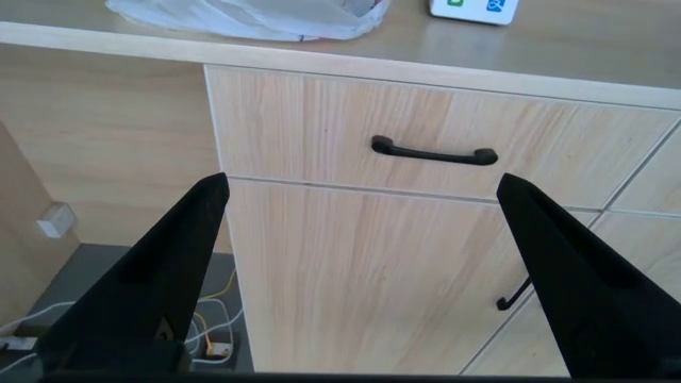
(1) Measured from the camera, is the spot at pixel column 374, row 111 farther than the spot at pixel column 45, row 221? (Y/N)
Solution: N
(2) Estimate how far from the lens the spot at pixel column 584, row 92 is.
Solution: 32 cm
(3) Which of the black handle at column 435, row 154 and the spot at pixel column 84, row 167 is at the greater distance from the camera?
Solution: The spot at pixel column 84, row 167
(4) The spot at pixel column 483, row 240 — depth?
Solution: 46 cm
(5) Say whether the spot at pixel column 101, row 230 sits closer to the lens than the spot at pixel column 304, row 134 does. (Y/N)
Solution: N
